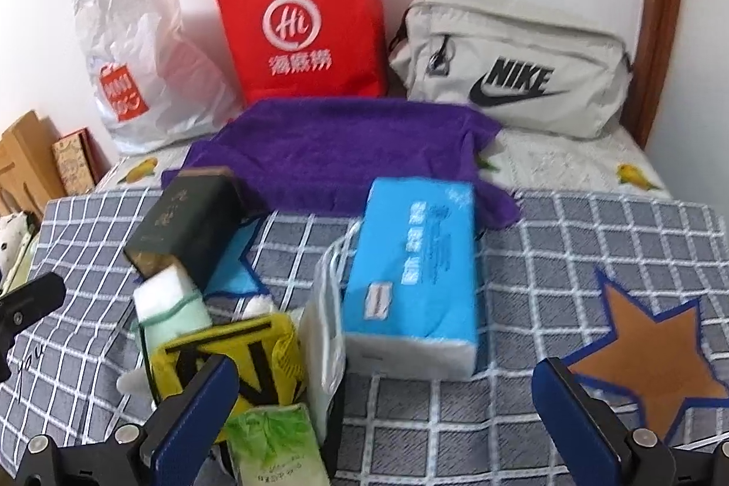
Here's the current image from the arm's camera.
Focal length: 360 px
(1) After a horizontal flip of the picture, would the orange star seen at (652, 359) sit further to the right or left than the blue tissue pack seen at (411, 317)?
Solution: Left.
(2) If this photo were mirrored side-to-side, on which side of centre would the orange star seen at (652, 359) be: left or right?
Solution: Left.
